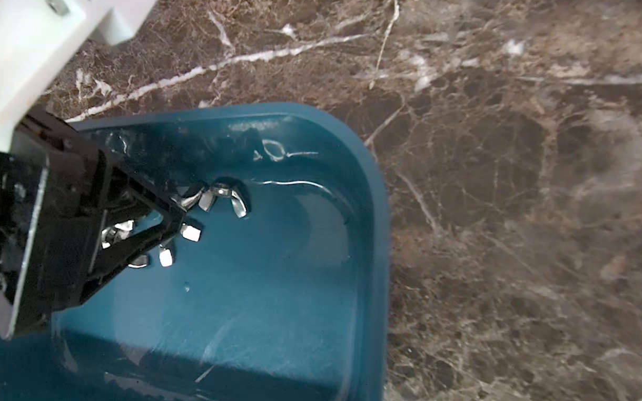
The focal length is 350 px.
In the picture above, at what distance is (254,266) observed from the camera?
212 millimetres

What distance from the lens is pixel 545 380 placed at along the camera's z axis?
0.183m

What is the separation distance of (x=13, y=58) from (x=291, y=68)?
159mm

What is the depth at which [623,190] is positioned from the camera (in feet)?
0.640

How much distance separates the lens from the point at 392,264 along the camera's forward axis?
203 millimetres

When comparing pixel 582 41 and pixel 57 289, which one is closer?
pixel 57 289

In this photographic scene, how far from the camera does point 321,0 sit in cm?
24.1

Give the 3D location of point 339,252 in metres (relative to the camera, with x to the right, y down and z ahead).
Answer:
(0.009, 0.028, 0.205)

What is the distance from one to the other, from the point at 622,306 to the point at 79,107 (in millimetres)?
357

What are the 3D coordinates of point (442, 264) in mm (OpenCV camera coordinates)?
(60, 32, 199)

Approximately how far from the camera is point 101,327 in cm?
22.0

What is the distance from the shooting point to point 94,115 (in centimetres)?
25.9

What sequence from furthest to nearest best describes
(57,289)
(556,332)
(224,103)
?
(224,103)
(556,332)
(57,289)

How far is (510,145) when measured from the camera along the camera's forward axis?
0.676 feet

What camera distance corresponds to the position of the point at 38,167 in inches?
3.77

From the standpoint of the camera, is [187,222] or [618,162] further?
[187,222]

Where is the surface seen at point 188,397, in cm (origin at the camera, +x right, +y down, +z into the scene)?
(-8.1, 11.4, 20.0)

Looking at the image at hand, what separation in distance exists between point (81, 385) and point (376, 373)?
0.203 m

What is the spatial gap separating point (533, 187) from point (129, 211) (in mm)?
198

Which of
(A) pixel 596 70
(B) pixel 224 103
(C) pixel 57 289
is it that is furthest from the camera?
(B) pixel 224 103

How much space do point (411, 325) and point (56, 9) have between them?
0.663 feet

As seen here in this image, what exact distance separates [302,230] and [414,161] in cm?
7.0

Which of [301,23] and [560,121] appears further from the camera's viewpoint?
[301,23]
